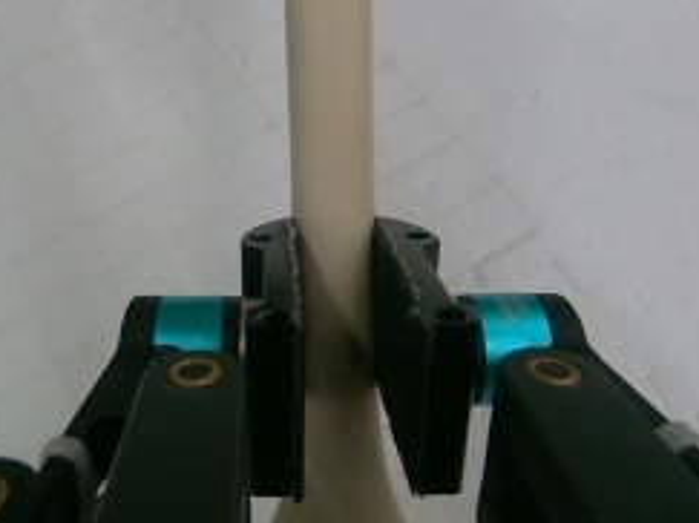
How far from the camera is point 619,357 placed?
0.18 metres

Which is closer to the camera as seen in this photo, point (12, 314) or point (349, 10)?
point (349, 10)

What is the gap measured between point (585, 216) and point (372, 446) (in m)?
0.11

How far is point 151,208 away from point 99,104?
0.05 metres

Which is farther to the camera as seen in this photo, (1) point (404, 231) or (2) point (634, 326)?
(2) point (634, 326)

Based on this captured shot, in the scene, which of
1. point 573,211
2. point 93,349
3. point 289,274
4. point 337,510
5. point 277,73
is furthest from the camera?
point 277,73

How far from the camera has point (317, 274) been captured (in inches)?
4.20

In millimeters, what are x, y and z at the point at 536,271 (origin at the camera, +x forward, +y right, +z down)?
(188, 53, 3)

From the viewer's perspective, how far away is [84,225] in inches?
7.60

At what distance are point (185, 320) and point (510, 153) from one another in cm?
14.8

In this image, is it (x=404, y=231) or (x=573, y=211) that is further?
(x=573, y=211)

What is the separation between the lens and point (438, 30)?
22.6 centimetres

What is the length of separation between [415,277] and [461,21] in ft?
0.55

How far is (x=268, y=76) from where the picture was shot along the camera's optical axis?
21.8 centimetres

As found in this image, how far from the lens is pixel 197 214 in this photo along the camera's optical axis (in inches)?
7.67

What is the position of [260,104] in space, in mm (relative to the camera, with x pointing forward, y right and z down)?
(212, -31, -54)

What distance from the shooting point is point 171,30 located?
22.7 cm

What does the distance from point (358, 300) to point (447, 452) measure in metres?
0.03

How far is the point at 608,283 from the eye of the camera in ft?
0.61

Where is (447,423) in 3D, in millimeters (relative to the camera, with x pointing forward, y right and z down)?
(80, 12, 20)

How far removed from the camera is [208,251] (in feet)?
0.62

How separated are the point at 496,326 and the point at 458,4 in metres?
0.18

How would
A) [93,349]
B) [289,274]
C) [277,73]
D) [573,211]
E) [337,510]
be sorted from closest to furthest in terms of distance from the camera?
[289,274], [337,510], [93,349], [573,211], [277,73]
